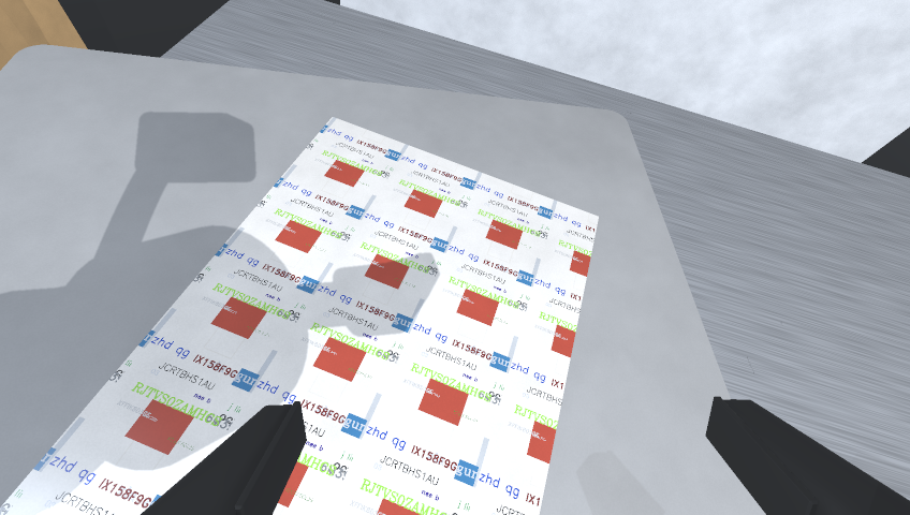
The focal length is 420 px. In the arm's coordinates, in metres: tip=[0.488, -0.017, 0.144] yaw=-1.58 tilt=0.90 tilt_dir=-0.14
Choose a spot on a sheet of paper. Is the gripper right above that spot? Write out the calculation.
Sheet of paper: at (358, 329)
Going straight down, the gripper lands at: (440, 470)
Gap right in the picture ≈ -0.046 m
Gap up in the picture ≈ 0.068 m
Picture right, in the arm's axes = (cos(yaw), sin(yaw)) = (cos(-1.58), sin(-1.58)) = (-0.009, -1.000)
Picture up, in the arm's axes = (-sin(yaw), cos(yaw)) = (1.000, -0.009)
Move = gap right * picture right + gap up * picture up = -0.046 * (-0.009, -1.000) + 0.068 * (1.000, -0.009) = (0.068, 0.045) m
Target = tip + move = (0.488, -0.017) + (0.068, 0.045) = (0.556, 0.028) m
Distance to move = sqrt(0.068^2 + 0.045^2) = 0.082 m
Lined up (within 0.02 m)? 0.082 >= 0.02, so no
